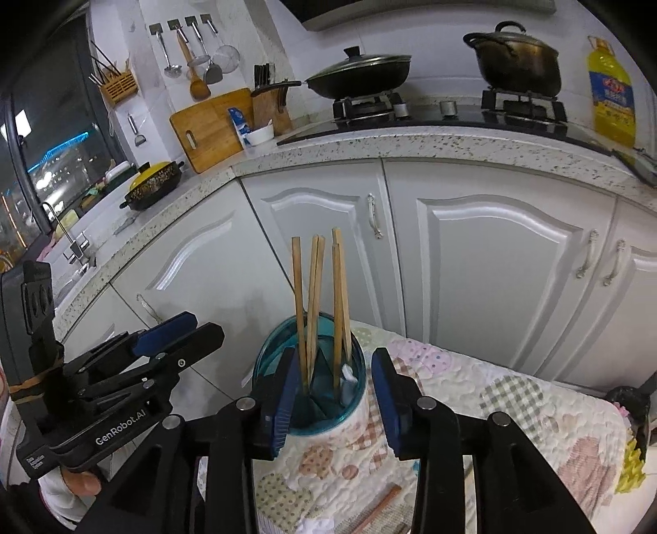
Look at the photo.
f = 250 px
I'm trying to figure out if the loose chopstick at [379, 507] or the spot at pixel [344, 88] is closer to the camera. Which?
loose chopstick at [379, 507]

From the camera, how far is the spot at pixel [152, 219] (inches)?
18.6

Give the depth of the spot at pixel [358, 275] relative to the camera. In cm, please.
69.5

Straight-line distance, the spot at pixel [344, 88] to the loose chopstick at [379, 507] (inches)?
33.0

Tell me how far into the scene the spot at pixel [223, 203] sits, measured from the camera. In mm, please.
644

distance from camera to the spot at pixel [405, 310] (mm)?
690

